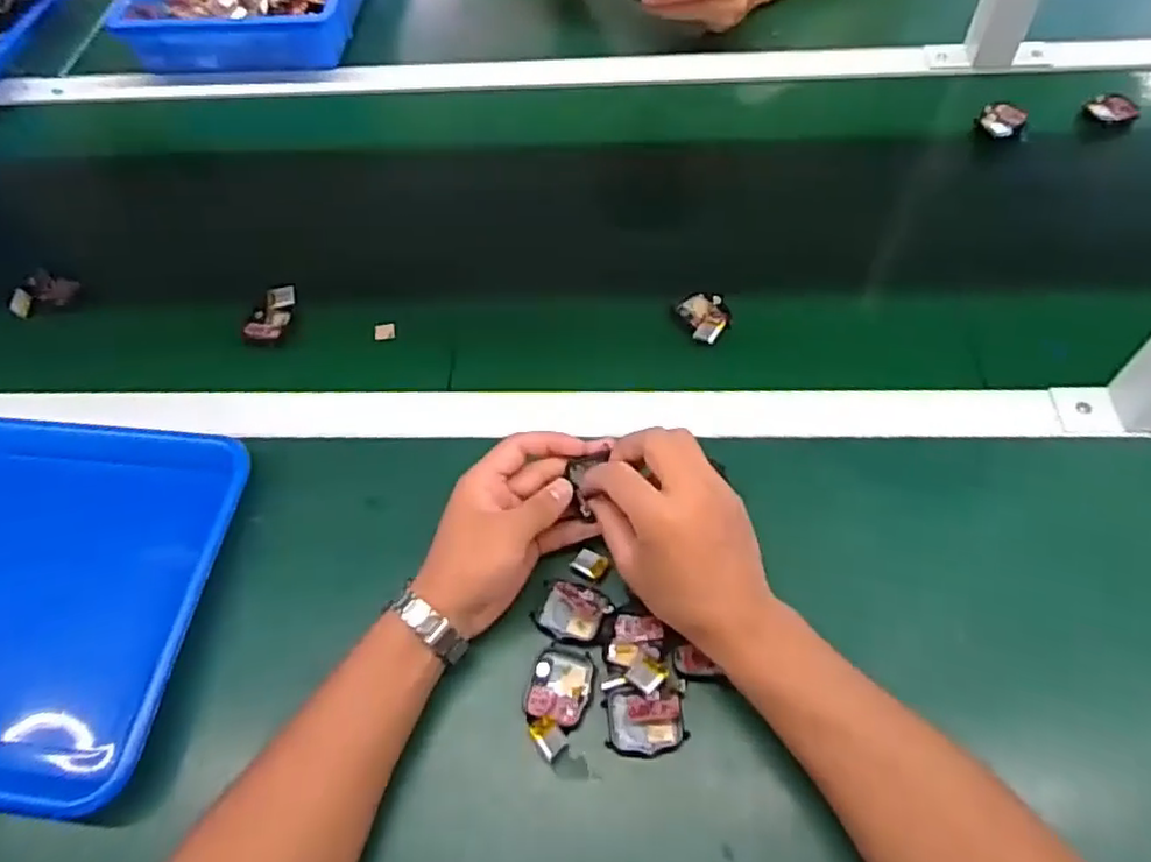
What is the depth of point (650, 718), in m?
0.45
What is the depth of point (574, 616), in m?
0.49
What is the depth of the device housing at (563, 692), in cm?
47.1
